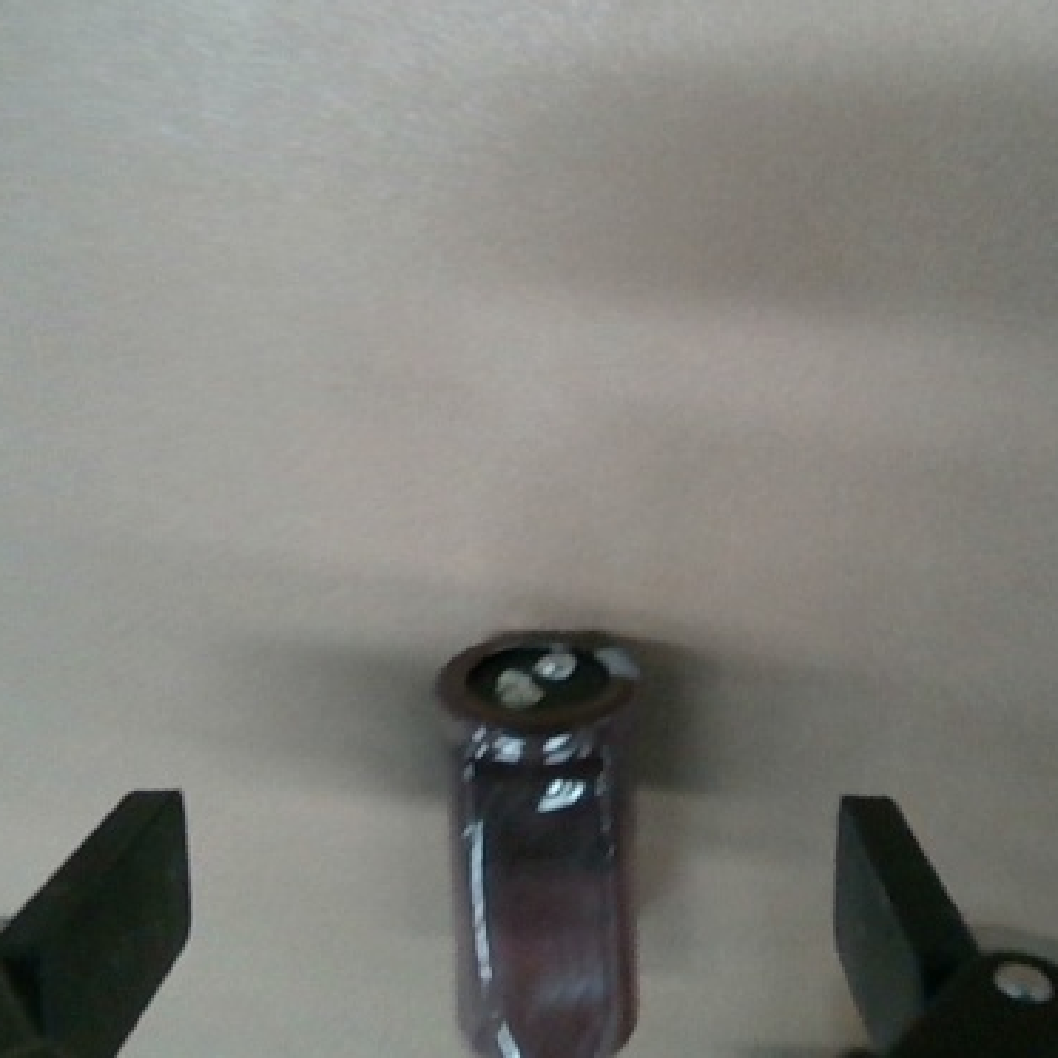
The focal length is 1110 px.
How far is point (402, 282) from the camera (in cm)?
16.2
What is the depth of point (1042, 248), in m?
0.147
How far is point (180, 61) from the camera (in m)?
0.159
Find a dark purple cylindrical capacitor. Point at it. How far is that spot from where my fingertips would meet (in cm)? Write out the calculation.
Where the fingertips would meet: at (511, 855), depth ~ 16.4 cm
Dark purple cylindrical capacitor: at (544, 883), depth ~ 15.7 cm
Forward = object depth - fingertip depth = 15.7 - 16.4 = -0.7 cm
Right of the fingertips ~ 0.5 cm
Down from the fingertips ~ 0.1 cm
Straight-line distance = sqrt(forward**2 + right**2 + down**2) = sqrt((-0.7)**2 + 0.5**2 + 0.1**2) = 0.9 cm
